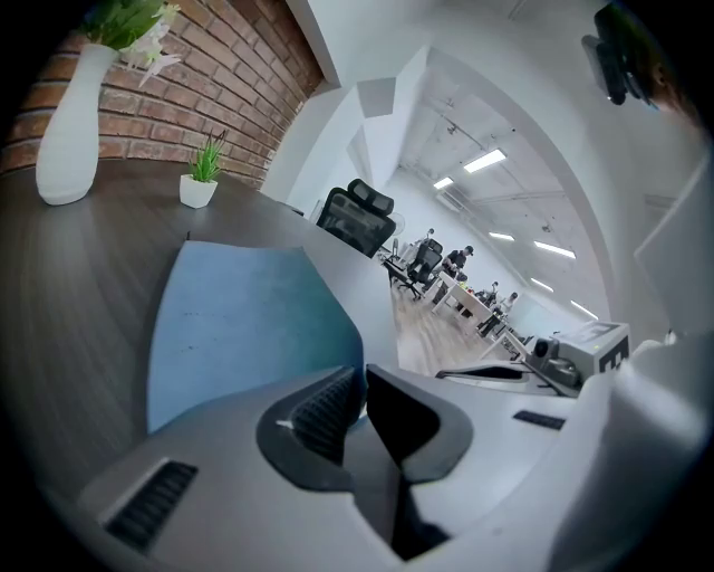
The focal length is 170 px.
> Estimate depth: point (x=222, y=374). In metres, please. Return JSON.
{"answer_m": 0.08}
> distance camera point (x=241, y=178)
In metres, please. Return JSON.
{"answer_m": 0.64}
> Depth estimate for point (x=462, y=209), please. In metres, please. Return JSON.
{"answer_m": 4.11}
> What depth would a depth sensor at the camera report for point (x=251, y=257)? In metres, please. Return JSON.
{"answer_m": 0.19}
> How far away does point (x=476, y=207) sit from the point where this was shot? In metres, please. Return JSON.
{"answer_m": 4.04}
> Distance of point (x=435, y=264) from the lens? In metres, please. Return JSON.
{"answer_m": 2.86}
> How far is point (x=481, y=278) from where the picture was taken? In metres, please. Return JSON.
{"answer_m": 4.35}
